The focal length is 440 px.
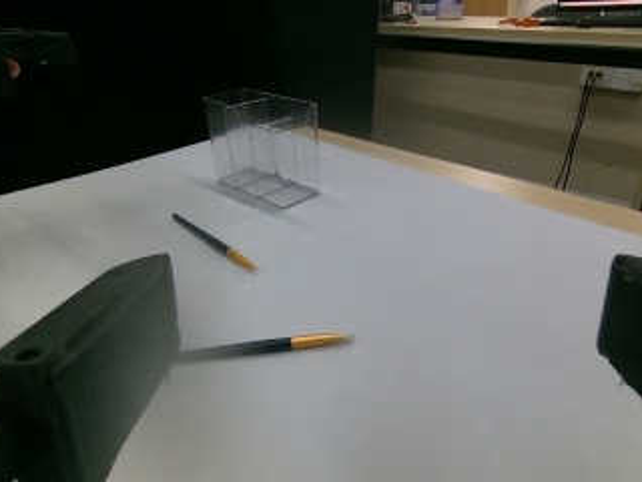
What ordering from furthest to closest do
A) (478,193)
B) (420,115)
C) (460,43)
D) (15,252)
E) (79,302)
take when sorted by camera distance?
1. (420,115)
2. (460,43)
3. (478,193)
4. (15,252)
5. (79,302)

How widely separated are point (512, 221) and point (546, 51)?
90.9cm

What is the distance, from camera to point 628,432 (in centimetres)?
21.4

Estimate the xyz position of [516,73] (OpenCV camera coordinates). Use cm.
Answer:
(66.9, -57.3, 144.6)

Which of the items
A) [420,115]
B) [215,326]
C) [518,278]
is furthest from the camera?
[420,115]

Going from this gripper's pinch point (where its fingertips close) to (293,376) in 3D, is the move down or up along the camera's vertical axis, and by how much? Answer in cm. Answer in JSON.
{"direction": "down", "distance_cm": 7.6}

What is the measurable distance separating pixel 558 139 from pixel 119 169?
139.0cm

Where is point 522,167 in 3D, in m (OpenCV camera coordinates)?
(0.745, -0.270, 1.563)

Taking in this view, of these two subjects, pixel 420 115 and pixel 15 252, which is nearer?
pixel 15 252

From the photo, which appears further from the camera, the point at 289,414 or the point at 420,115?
the point at 420,115

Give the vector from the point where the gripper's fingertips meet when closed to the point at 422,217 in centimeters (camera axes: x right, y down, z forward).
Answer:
(8.6, -3.0, 32.0)

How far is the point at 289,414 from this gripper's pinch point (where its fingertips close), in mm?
161

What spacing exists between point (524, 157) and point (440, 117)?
1.215 feet

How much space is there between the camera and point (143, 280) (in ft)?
0.248

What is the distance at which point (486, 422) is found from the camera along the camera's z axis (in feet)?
0.745

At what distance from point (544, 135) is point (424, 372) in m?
1.467

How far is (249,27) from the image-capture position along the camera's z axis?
1.021 m

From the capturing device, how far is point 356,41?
129.1 centimetres

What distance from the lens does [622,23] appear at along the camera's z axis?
4.525ft

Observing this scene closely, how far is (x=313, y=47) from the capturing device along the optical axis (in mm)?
1179

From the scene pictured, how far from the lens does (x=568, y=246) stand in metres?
0.373

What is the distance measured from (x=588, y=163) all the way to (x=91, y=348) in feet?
5.441

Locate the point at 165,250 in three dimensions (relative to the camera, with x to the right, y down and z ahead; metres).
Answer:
(-0.141, 0.008, 0.406)

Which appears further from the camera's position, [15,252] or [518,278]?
[15,252]

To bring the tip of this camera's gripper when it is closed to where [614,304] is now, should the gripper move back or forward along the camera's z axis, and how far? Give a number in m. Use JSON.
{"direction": "back", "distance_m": 0.035}

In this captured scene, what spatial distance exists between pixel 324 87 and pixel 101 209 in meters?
0.902

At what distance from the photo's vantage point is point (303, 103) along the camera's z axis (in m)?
0.454
